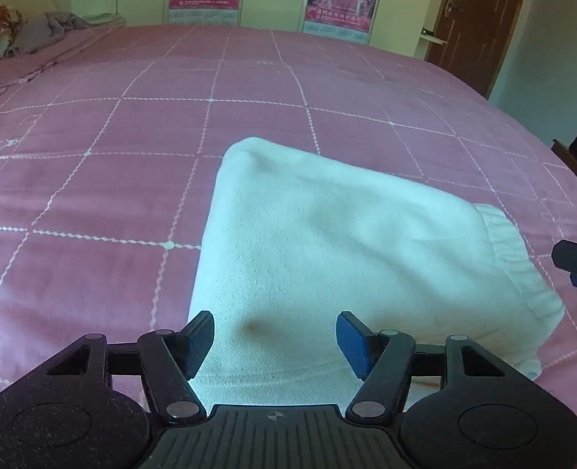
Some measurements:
Prompt: Give me the depth of the point at (43, 144). Roughly is fine.
Response: about 349 mm

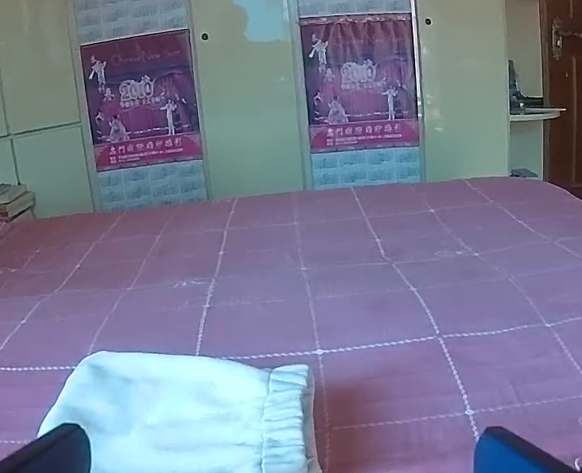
Prompt: Give me the depth of the point at (457, 108). Roughly is fine.
Response: about 2059 mm

